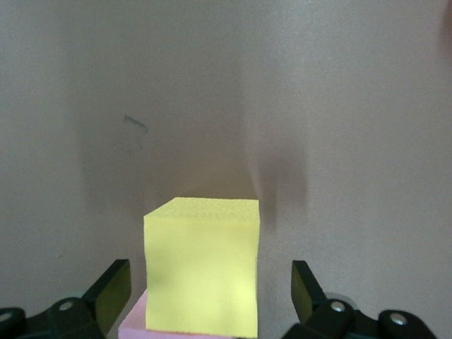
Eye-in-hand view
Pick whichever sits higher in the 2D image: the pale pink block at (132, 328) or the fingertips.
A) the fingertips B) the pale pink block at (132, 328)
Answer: A)
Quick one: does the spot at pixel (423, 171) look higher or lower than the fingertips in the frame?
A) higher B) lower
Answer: A)
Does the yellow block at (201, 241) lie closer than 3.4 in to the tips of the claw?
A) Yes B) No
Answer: A)
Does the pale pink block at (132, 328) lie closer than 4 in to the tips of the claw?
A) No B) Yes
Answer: B)
